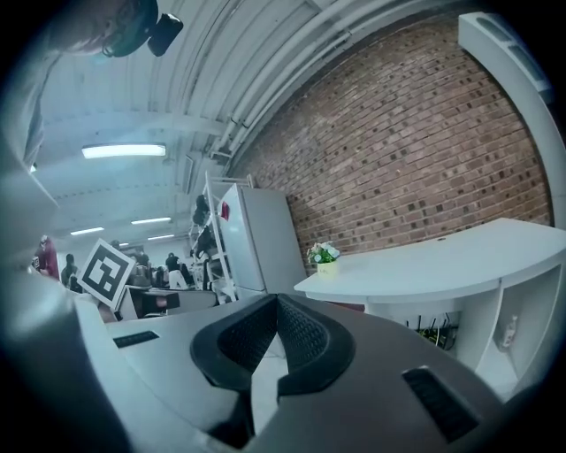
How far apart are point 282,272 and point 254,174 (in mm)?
1344

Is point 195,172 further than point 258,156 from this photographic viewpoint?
Yes

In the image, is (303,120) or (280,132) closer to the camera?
(303,120)

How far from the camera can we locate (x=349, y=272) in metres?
0.633

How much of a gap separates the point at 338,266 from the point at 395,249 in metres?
0.444

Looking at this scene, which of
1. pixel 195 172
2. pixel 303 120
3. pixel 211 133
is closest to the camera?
pixel 303 120

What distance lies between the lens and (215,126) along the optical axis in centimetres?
145.3

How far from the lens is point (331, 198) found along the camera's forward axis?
1.050m

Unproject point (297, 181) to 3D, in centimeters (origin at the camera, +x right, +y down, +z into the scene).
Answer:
(15.1, -43.4, 127.0)

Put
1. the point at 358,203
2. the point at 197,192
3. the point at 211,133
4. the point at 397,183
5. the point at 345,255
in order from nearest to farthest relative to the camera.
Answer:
1. the point at 397,183
2. the point at 358,203
3. the point at 345,255
4. the point at 211,133
5. the point at 197,192

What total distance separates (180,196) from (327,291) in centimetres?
382.4

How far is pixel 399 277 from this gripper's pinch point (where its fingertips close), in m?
0.538

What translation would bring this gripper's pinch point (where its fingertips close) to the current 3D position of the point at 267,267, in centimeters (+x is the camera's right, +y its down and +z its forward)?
(-10.5, 26.4, 87.6)

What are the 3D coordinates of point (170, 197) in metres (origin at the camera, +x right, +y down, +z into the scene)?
(-2.834, -0.714, 2.758)

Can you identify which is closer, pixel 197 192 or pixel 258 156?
pixel 258 156

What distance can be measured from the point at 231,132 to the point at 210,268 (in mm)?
1920

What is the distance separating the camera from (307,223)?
4.110 ft

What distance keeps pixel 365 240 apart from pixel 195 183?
9.179ft

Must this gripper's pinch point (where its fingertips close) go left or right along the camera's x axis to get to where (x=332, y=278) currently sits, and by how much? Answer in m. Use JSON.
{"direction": "right", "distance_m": 0.259}

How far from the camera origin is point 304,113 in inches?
42.47

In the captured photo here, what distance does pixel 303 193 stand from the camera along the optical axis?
1238mm

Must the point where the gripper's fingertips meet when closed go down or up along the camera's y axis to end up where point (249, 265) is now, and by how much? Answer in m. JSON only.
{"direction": "down", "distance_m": 0.244}

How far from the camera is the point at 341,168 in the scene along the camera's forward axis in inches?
37.36

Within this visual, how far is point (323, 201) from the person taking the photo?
3.631 feet

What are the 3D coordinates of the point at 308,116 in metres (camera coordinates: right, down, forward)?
(0.250, -1.056, 1.060)

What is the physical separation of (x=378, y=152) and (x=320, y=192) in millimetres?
544

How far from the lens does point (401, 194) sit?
26.68 inches
